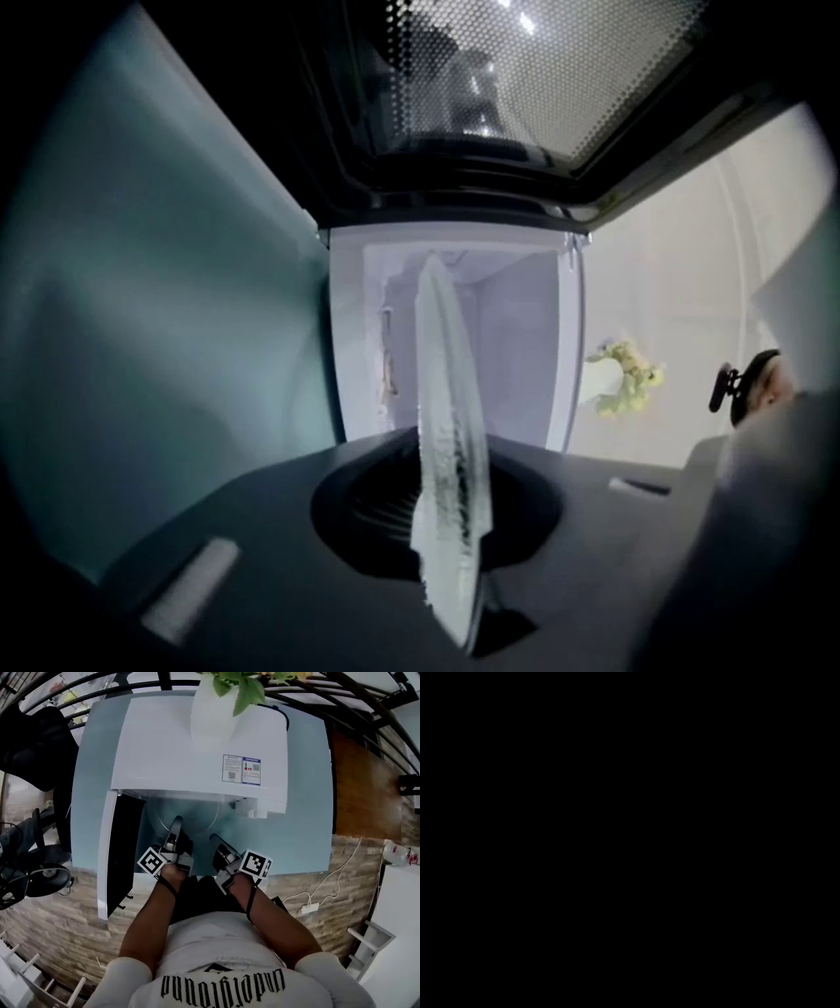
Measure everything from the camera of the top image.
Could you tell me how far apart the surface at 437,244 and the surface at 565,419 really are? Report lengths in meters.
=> It comes to 0.216 meters.
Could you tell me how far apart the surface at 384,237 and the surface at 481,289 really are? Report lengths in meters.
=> It comes to 0.272 meters.
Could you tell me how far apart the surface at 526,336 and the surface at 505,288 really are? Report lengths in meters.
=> It comes to 0.089 meters.
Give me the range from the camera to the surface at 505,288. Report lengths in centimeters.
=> The depth is 27.8 centimeters.
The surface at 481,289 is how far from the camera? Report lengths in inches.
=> I'd estimate 14.8 inches.
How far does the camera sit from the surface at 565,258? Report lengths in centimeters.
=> I'd say 15.8 centimeters.
